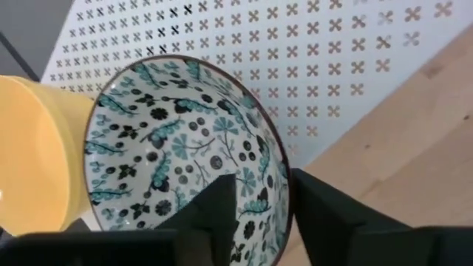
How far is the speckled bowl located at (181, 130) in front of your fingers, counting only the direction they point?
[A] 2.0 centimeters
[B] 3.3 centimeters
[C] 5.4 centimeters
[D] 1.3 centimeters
[B] 3.3 centimeters
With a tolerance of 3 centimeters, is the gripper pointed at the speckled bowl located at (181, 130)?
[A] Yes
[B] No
[B] No
